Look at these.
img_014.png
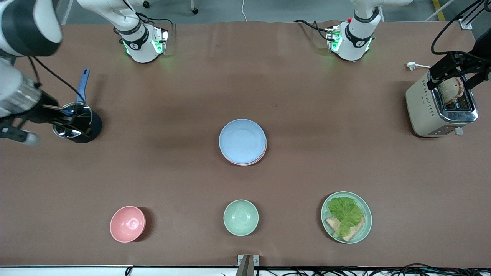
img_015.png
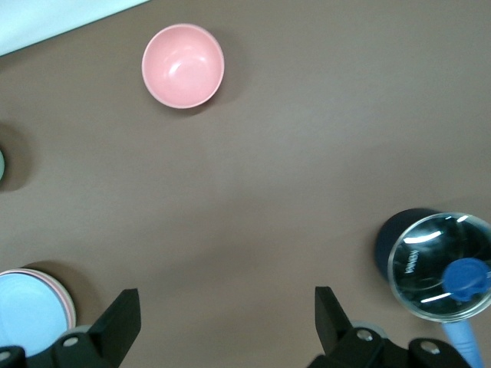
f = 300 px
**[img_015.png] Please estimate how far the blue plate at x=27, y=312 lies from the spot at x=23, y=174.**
~26.3 centimetres.

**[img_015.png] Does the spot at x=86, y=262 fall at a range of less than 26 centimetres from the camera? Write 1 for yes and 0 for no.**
0

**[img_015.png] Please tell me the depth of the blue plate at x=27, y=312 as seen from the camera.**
~55.4 centimetres.

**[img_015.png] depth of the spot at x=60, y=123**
~56.3 centimetres.

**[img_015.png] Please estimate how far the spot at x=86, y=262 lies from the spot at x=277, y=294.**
~37.8 centimetres.

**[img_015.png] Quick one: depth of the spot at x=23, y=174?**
~57.7 centimetres.

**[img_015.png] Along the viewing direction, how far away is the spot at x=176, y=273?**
~57.2 centimetres.

